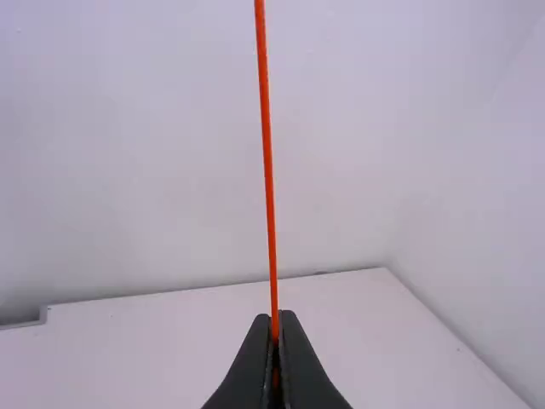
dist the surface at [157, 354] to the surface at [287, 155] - 35.2 centimeters
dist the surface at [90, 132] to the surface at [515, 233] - 76.7 centimeters
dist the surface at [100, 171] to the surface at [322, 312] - 46.4 centimeters
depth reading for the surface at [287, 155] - 54.9 centimeters
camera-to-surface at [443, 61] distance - 61.2 centimeters
